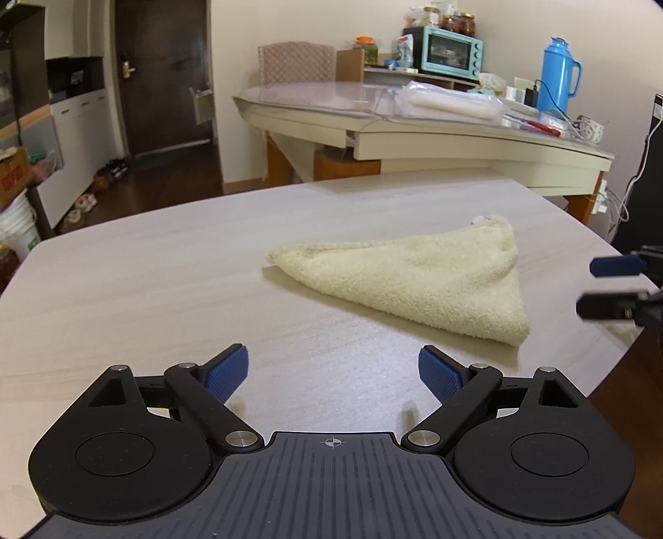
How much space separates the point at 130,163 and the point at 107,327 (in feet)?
10.602

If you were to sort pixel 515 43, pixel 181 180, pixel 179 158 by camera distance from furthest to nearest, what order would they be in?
pixel 179 158
pixel 181 180
pixel 515 43

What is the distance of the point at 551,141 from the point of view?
497 millimetres

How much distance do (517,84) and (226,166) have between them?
167.7 centimetres

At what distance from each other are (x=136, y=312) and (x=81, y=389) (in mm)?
81

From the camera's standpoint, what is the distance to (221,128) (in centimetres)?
164.1

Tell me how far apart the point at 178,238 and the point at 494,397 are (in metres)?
0.317

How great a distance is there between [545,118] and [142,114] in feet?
11.319

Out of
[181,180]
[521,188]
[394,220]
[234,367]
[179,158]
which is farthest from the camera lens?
[179,158]

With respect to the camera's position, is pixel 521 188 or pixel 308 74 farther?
pixel 308 74

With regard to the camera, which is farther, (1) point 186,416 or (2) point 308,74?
(2) point 308,74

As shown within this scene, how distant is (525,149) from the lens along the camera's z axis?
1.619 feet

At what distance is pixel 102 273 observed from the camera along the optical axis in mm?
249

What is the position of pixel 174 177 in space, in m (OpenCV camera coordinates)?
(-1.280, -0.776, 2.210)

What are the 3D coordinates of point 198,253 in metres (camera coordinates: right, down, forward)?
(-0.128, -0.018, 0.278)

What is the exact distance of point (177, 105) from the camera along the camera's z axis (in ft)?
8.524

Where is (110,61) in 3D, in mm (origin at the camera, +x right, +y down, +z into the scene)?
(-2230, -2133, 1951)

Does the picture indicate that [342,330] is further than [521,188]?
No

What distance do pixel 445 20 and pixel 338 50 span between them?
69.3 cm

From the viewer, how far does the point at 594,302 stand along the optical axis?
15.2cm

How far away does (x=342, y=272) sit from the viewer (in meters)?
0.231

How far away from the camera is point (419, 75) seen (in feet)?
4.757

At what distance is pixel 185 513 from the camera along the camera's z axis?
3.5 centimetres
